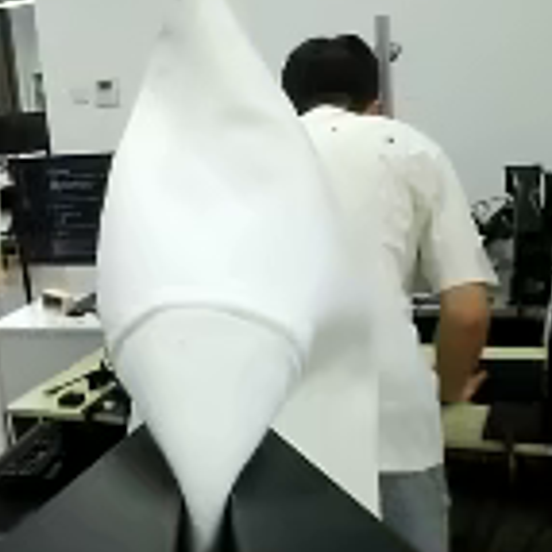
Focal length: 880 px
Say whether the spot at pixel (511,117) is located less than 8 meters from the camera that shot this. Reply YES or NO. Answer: YES
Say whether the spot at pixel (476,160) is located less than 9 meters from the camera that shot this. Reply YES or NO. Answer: YES
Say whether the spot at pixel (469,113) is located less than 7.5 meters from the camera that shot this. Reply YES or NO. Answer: YES
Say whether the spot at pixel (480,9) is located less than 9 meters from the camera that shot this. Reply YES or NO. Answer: YES
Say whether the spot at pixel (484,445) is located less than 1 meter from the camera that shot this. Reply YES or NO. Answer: NO
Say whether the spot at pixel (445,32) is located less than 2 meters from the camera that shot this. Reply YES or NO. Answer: NO
